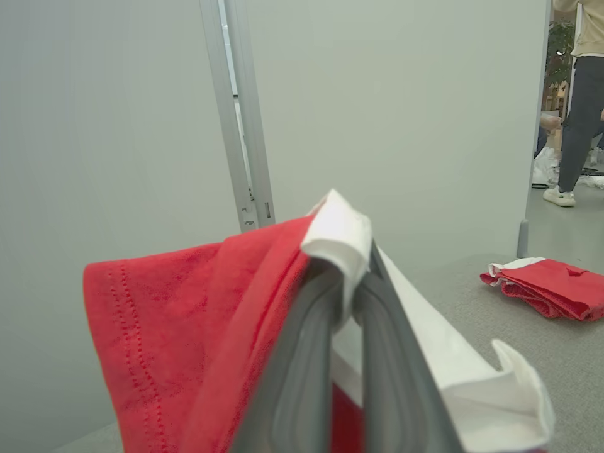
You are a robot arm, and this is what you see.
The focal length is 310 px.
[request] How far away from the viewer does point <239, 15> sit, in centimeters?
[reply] 56.8 cm
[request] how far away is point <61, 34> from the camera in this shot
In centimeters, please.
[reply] 46.1 cm
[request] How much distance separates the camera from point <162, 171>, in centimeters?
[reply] 57.1 cm
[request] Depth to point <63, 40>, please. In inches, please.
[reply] 18.2 in
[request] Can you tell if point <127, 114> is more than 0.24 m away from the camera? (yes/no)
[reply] yes
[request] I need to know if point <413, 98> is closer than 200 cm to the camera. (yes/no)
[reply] yes
